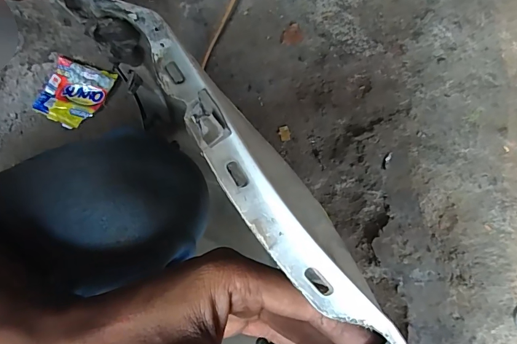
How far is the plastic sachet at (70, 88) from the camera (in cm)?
67.0
